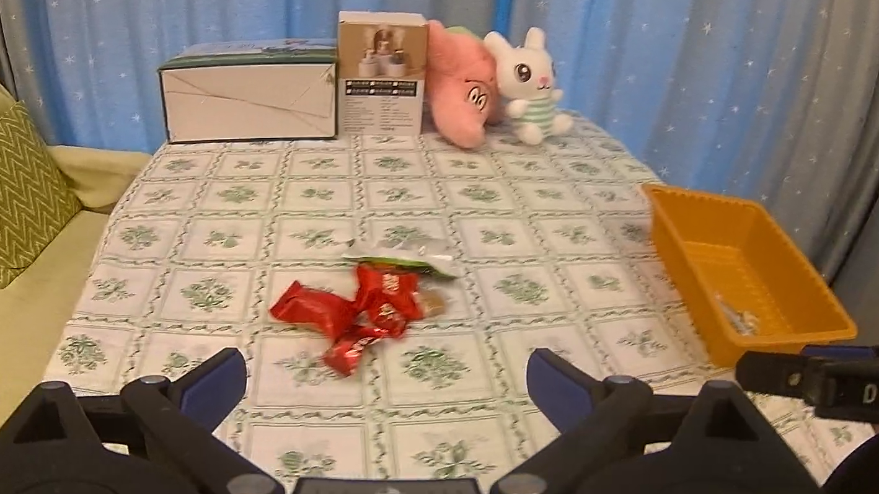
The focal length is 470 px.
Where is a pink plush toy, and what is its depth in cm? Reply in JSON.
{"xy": [462, 93], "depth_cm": 69.4}
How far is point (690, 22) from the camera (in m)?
0.779
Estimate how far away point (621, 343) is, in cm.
38.3
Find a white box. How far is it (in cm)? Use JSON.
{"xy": [266, 88], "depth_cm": 63.9}
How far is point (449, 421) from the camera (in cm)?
31.9
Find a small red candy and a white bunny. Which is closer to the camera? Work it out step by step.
Small red candy: at (318, 309), depth: about 36.9 cm
White bunny: at (524, 71), depth: about 66.6 cm
Compare the depths: 36.9 < 66.6
Closer to the camera: small red candy
